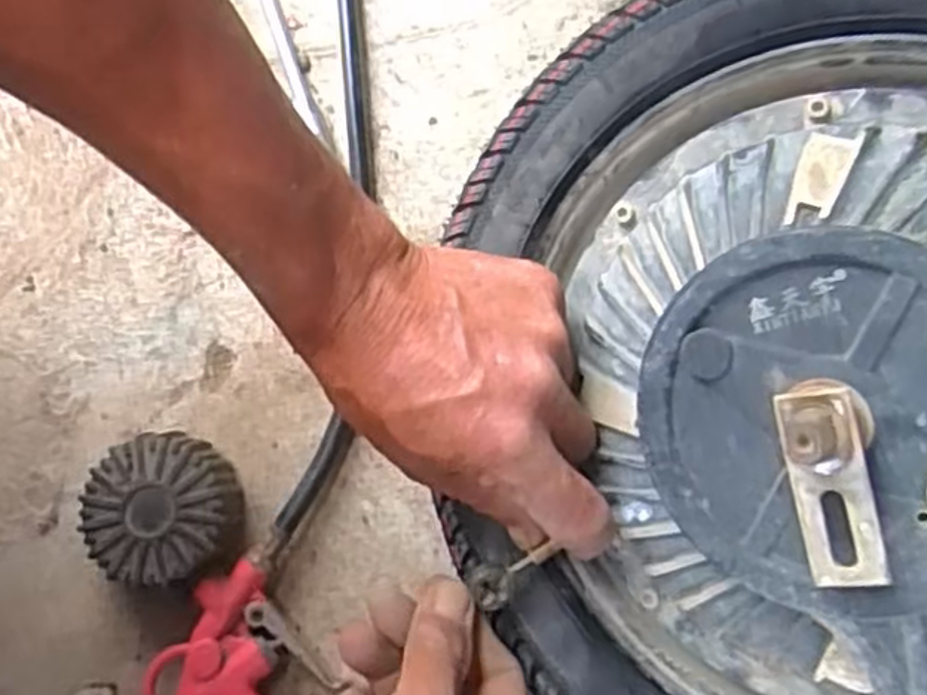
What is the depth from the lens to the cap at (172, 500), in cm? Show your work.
Edge pixels: (78, 510), (246, 510)
Real span across the view ≈ 8.1 cm
Span in the image = 246 − 78 = 168 px
Focal length ≈ 950 px
Distance = focal length × real span ÷ span in the image = 950 × 8.1 ÷ 168 = 45.8 cm
